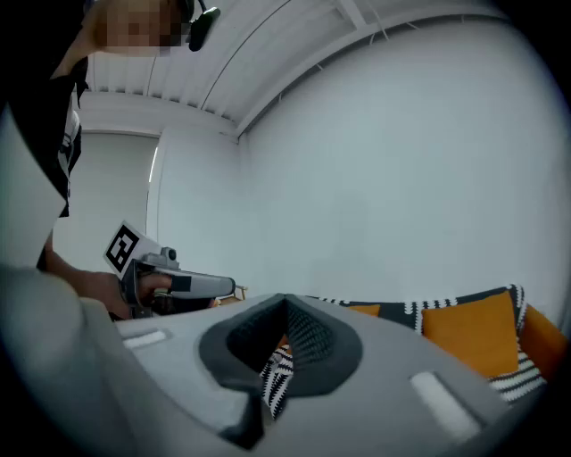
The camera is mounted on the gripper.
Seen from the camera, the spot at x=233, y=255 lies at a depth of 1391 mm.
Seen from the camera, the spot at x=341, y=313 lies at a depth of 73 mm.
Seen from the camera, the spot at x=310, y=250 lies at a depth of 1058 mm.
